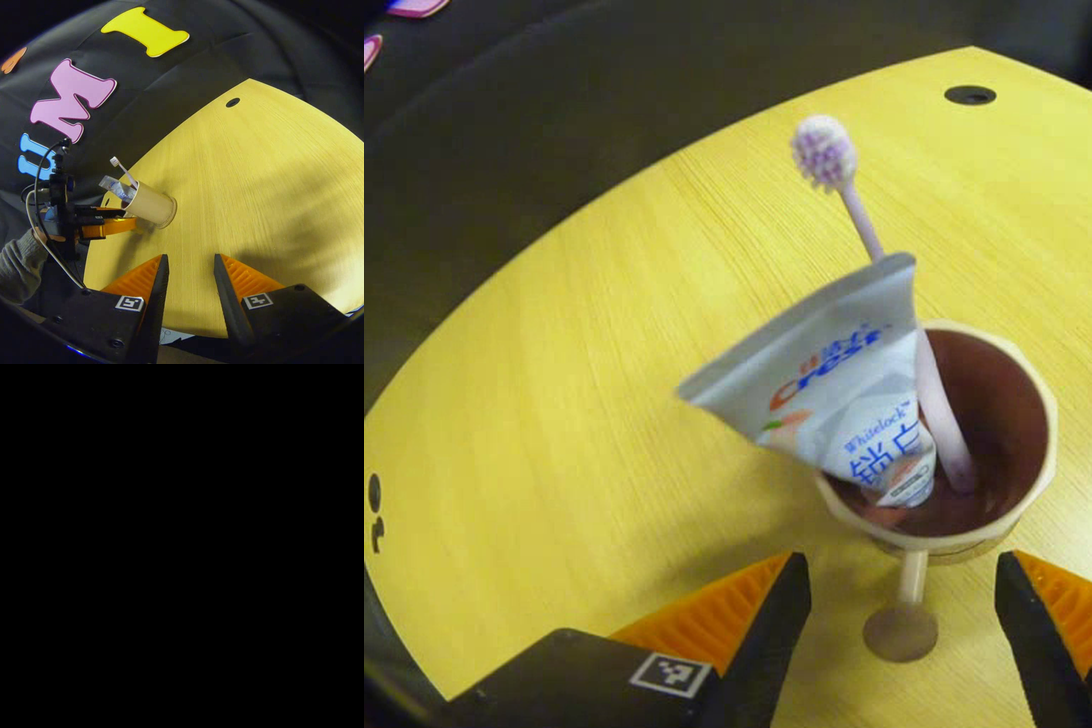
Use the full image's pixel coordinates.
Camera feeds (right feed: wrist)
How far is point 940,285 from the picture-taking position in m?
0.244

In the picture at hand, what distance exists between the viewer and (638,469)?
26.9 centimetres

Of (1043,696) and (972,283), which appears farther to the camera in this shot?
(972,283)

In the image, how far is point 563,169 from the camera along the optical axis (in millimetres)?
378

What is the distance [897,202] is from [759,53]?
233mm

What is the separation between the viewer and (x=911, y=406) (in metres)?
0.109

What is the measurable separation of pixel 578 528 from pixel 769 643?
0.672 ft

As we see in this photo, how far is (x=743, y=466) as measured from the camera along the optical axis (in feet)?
0.792

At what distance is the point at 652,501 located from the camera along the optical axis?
25.5cm

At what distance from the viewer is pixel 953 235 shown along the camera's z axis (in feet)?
0.841

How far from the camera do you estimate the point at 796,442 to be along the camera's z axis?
99mm

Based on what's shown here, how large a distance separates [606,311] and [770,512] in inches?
8.33

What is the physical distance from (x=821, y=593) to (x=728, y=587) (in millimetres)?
97

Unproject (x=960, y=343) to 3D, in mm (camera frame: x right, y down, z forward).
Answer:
(73, -7, 130)

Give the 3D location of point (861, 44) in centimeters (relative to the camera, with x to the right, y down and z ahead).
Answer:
(9.6, -38.1, 35.5)

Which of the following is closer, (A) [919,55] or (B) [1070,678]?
(B) [1070,678]

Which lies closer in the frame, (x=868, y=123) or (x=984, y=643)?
(x=984, y=643)
